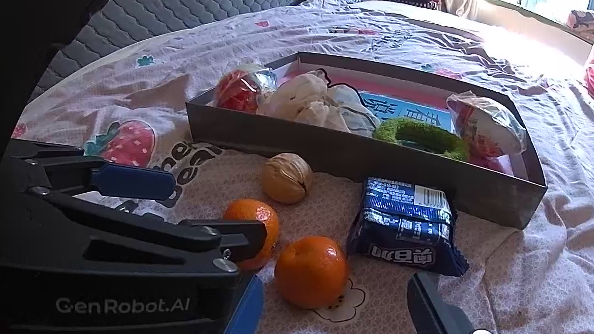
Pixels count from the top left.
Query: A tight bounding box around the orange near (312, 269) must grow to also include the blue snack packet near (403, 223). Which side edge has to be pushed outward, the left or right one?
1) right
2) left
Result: 1
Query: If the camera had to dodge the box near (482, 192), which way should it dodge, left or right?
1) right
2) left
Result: 2
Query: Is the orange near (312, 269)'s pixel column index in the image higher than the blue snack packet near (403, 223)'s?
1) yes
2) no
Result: 2
